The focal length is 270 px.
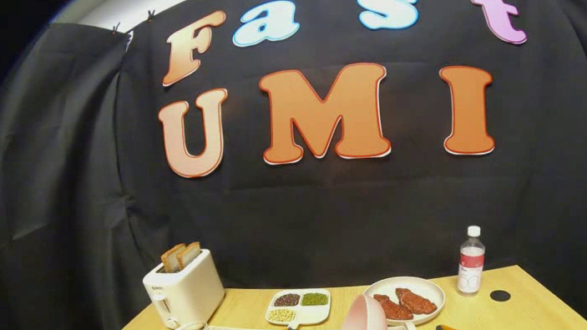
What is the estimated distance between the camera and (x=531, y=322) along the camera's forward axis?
27.9 centimetres

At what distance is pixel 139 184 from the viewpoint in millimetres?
841

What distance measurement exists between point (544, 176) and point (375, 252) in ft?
1.906

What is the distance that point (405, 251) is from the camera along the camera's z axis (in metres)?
0.658

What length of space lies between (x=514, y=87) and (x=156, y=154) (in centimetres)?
114.3

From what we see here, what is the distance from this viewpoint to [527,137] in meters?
0.574

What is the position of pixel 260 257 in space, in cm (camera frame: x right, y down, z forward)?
(-10.5, 30.4, 76.1)

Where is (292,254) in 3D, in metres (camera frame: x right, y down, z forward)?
(-0.009, 0.286, 0.737)

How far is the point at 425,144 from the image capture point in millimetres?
655

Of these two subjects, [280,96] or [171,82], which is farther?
[171,82]

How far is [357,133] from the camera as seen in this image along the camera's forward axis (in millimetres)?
698

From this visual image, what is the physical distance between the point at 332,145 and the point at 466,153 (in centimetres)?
36.1

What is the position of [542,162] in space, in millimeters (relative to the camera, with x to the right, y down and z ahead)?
(698, -56, 553)

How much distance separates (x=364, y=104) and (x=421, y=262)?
0.521 meters

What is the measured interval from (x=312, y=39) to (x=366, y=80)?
0.723 ft

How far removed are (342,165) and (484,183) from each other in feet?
1.301

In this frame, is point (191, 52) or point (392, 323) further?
point (191, 52)

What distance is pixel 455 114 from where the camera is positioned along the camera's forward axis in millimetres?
635

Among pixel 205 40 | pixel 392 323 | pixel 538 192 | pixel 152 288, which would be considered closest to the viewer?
pixel 392 323

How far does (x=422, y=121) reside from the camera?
0.657 meters

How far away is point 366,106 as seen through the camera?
0.692 metres

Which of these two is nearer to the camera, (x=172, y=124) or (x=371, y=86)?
(x=371, y=86)

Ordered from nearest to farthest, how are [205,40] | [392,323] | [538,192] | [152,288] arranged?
[392,323] → [152,288] → [538,192] → [205,40]
